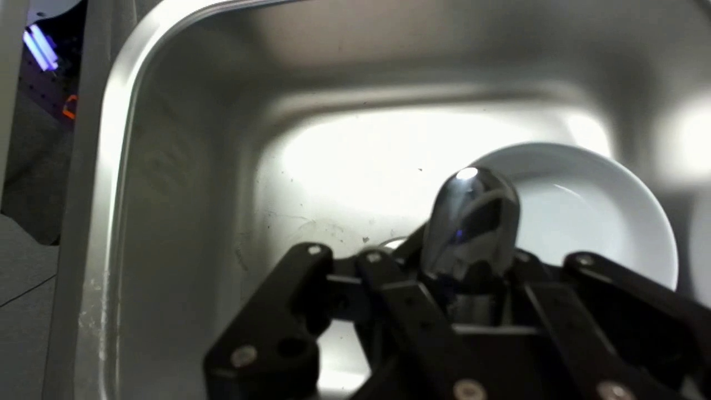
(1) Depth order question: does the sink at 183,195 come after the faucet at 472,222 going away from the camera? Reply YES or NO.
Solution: YES
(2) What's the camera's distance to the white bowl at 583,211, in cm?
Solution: The depth is 36.4 centimetres.
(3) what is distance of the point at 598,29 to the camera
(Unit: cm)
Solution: It's about 31.3 centimetres away.
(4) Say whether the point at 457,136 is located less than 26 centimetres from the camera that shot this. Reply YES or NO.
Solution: NO
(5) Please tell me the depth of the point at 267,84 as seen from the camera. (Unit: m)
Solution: It's about 0.421 metres away.
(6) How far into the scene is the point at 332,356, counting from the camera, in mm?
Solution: Around 103 millimetres.
